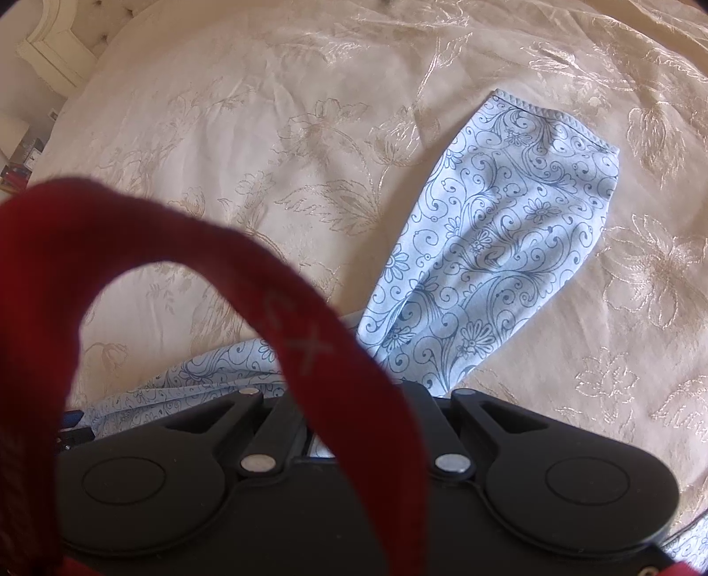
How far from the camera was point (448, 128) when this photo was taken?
19.4cm

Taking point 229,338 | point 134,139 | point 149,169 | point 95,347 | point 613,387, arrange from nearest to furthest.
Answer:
point 613,387 < point 229,338 < point 95,347 < point 149,169 < point 134,139

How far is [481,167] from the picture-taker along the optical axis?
0.170 metres

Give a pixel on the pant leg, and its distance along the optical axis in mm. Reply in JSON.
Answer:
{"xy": [500, 248], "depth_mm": 144}

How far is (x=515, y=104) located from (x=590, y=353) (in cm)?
16.4

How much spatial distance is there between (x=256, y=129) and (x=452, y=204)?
198mm

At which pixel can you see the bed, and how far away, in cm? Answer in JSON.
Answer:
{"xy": [221, 155], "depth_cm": 26.1}

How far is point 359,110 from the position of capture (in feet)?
0.743

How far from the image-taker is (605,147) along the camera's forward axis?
15.1 centimetres

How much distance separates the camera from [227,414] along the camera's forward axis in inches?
2.94

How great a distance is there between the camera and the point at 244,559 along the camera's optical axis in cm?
3.3

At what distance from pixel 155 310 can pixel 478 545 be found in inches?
10.17

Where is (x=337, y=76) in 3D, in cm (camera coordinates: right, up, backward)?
(-1.8, 19.4, -25.3)

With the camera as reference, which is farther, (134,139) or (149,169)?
(134,139)

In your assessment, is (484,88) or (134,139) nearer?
(484,88)

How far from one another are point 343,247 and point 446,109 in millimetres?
123

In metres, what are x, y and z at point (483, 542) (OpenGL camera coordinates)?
(0.019, -0.038, -0.037)

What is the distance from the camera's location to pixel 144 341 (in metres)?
0.218

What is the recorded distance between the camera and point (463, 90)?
199 millimetres
